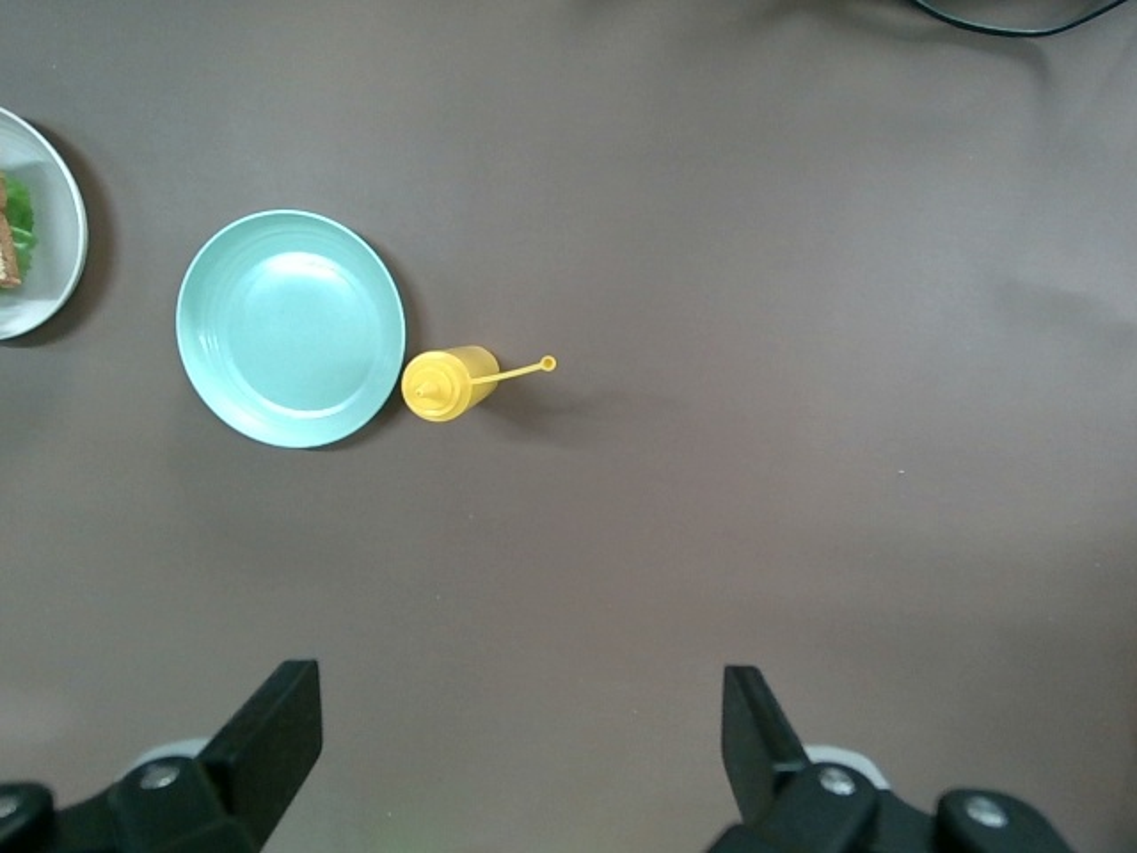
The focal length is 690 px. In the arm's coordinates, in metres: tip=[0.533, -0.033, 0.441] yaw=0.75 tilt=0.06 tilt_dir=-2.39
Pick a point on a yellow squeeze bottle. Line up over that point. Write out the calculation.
Yellow squeeze bottle: at (448, 382)
Spot straight below the gripper: (583, 439)
Offset right in the picture ≈ -0.083 m
Offset up in the picture ≈ 0.057 m
Picture right, in the arm's axes = (cos(yaw), sin(yaw)) = (cos(0.75), sin(0.75)) = (0.732, 0.682)
Picture up, in the arm's axes = (-sin(yaw), cos(yaw)) = (-0.682, 0.732)
Move = offset right · picture right + offset up · picture up = -0.083 · (0.732, 0.682) + 0.057 · (-0.682, 0.732) = (-0.100, -0.015) m
Goal = tip + move = (0.533, -0.033) + (-0.100, -0.015) = (0.433, -0.048) m
Distance to move = √((-0.100)² + (-0.015)²) = 0.101 m
Lined up before the move (within 0.02 m)? 0.101 ≥ 0.02, so no
